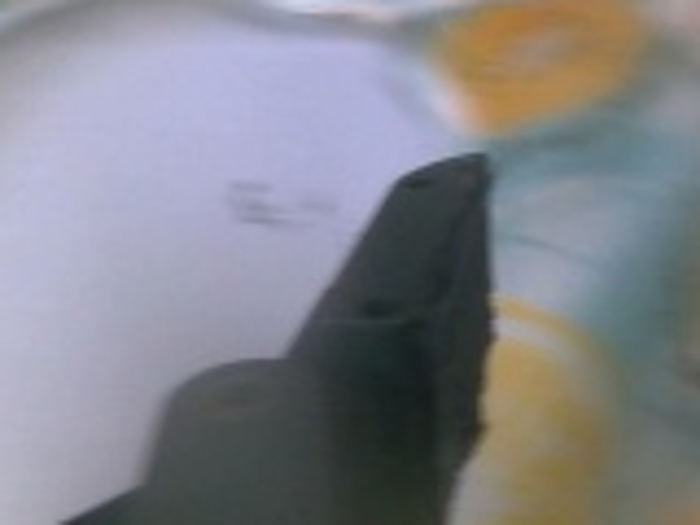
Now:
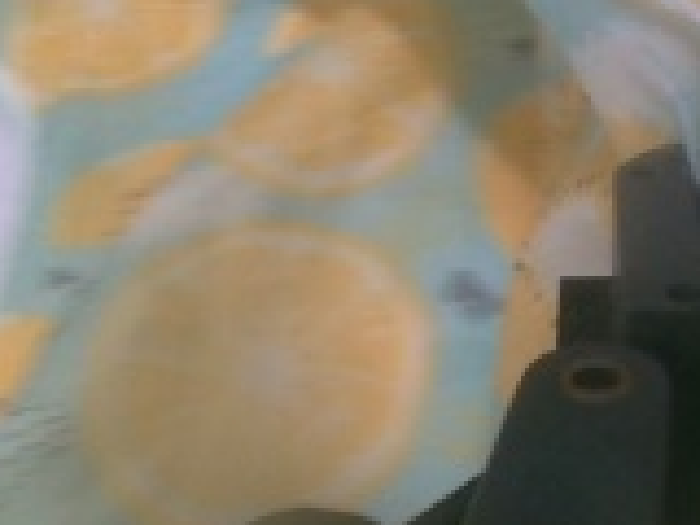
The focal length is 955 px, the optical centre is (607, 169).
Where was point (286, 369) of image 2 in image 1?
hidden
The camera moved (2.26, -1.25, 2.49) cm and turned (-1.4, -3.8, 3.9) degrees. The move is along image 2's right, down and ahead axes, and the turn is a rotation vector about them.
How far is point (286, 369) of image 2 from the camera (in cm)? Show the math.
Same point in image 1: hidden, so can't triangulate
Estimated depth ≈ 15.4 cm
